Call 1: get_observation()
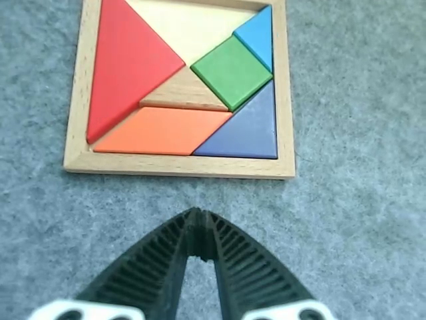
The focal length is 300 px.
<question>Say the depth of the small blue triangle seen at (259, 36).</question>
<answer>Around 187 millimetres</answer>
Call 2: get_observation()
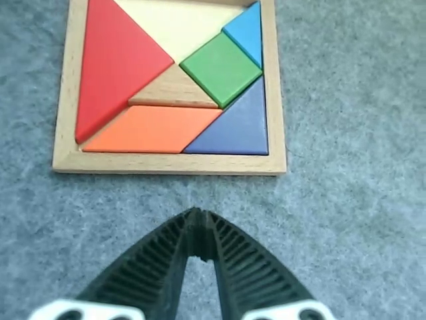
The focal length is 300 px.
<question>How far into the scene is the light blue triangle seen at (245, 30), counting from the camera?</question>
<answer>Around 187 millimetres</answer>
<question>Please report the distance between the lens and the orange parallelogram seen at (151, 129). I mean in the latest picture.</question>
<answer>Around 162 millimetres</answer>
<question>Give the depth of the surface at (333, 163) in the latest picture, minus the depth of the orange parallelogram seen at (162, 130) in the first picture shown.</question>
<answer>25 millimetres</answer>
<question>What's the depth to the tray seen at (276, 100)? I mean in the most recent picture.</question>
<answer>Around 180 millimetres</answer>
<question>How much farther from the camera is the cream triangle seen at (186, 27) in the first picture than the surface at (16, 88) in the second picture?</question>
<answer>25 millimetres</answer>
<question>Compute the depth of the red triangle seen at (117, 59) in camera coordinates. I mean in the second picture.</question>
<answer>Around 168 millimetres</answer>
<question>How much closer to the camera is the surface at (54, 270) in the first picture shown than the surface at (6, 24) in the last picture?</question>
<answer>25 millimetres</answer>
